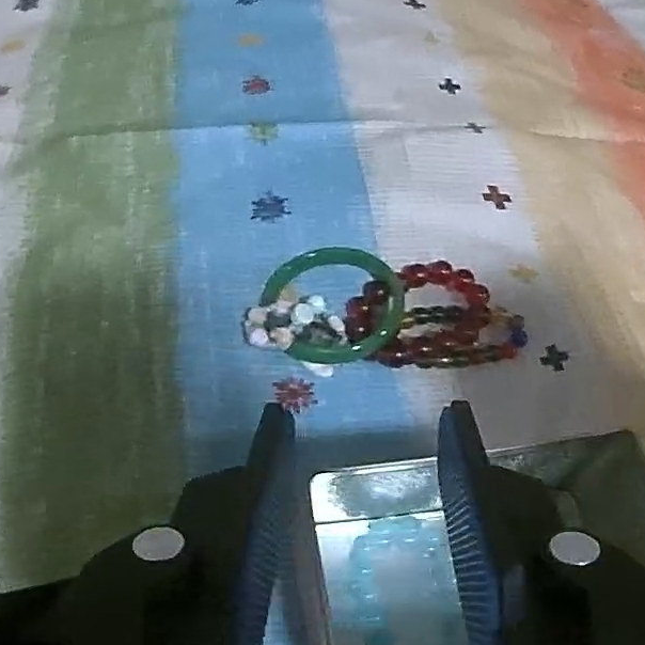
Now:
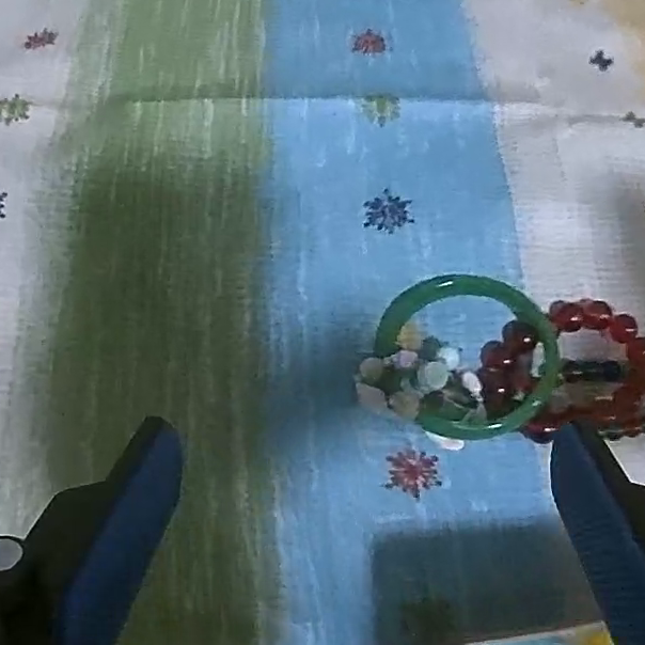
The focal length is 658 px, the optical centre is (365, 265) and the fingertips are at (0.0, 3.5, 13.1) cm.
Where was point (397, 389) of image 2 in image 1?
[277, 327]
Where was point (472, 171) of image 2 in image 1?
[337, 174]
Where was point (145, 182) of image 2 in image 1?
[82, 193]
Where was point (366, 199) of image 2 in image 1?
[253, 199]
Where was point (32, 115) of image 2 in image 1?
out of view
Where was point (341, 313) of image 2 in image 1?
[234, 281]
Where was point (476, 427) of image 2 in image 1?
[338, 351]
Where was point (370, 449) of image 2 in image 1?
[259, 376]
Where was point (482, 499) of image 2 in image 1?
[350, 413]
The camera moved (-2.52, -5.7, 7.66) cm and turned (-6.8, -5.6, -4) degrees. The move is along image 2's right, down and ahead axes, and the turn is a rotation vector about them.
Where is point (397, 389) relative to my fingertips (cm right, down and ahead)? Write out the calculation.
Same point in image 1: (277, 327)
Lens distortion: small
Without the rotation = (277, 327) rotated by (6.8, 5.6, 4) degrees = (341, 245)
Parallax in y = 245 - 389 = -144 px
Pixels from centre = 245 - 265 = -20 px
Depth = (focal length * move down - pixels from centre * move ahead) / parallax = (658 * (-5.7) - (-20) * 7.66) / (-144) = (-3750.6 - (-153.2)) / (-144) = -3597.4 / (-144) = 25.0 cm
Right of the camera = (x - centre x) * depth / focal length = (397 - 365) * 25.0 / 658 = 1.2 cm
Down from the camera = (y - centre y) * depth / focal length = (389 - 265) * 25.0 / 658 = 4.7 cm
From the fingertips = (right, down, depth) - fingertips = (1.2, 4.7, 25.0) - (0.0, 3.5, 13.1) = (1.2, 1.2, 11.9) cm
Between the fingers? no
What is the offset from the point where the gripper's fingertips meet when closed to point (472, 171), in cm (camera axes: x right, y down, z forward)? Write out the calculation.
Same point in image 1: (337, 174)
Lens distortion: small
Without the rotation = (337, 174) rotated by (6.8, 5.6, 4) degrees = (411, 93)
Parallax in y = 93 - 171 = -78 px
Pixels from centre = 93 - 265 = -172 px
Depth = (focal length * move down - pixels from centre * move ahead) / parallax = (658 * (-5.7) - (-172) * 7.66) / (-78) = (-3750.6 - (-1317.52)) / (-78) = -2433.08 / (-78) = 31.2 cm
Right of the camera = (x - centre x) * depth / focal length = (472 - 365) * 31.2 / 658 = 5.1 cm
Down from the camera = (y - centre y) * depth / focal length = (171 - 265) * 31.2 / 658 = -4.5 cm
From the fingertips = (right, down, depth) - fingertips = (5.1, -4.5, 31.2) - (0.0, 3.5, 13.1) = (5.1, -8.0, 18.1) cm
Between the fingers? no
